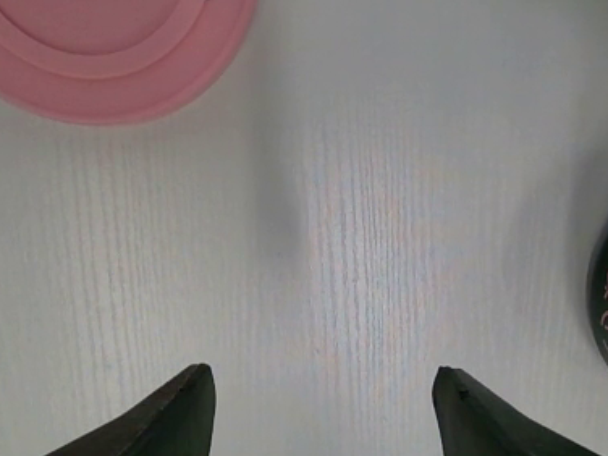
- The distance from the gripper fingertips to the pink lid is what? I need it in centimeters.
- Approximately 16.3 centimeters
